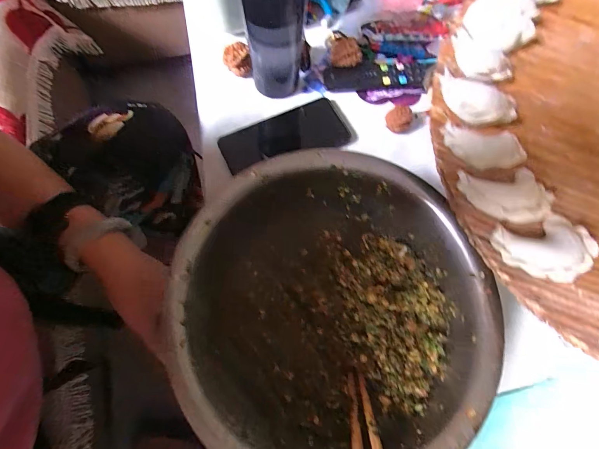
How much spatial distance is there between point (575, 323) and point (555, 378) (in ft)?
0.594

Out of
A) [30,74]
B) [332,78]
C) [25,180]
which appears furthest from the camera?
[30,74]

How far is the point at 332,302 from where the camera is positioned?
0.296 meters

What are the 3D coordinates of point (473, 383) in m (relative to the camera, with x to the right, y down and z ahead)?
(0.135, 0.123, 0.231)

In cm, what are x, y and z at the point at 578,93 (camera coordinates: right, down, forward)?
(24.1, -11.3, 25.8)

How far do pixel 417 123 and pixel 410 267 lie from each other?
0.717ft

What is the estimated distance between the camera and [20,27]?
64.9cm

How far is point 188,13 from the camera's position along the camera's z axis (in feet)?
1.894

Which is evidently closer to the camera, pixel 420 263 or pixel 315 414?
pixel 315 414

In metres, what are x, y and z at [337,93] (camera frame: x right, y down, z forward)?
(0.055, -0.187, 0.426)

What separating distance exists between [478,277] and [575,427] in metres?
0.213

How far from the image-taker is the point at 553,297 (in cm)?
20.7

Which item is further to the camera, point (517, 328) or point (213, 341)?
point (517, 328)

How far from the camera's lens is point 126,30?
34.89 inches

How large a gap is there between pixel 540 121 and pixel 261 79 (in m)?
0.325

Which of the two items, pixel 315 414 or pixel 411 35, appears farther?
pixel 411 35

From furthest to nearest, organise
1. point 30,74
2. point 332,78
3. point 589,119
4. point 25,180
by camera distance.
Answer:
point 30,74, point 332,78, point 25,180, point 589,119

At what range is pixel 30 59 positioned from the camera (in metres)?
0.635

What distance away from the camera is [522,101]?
25.6 cm

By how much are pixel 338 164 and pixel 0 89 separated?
705 millimetres

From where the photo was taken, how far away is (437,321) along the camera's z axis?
0.291 metres

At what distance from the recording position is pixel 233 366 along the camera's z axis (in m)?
0.296

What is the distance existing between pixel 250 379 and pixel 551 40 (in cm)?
42.4
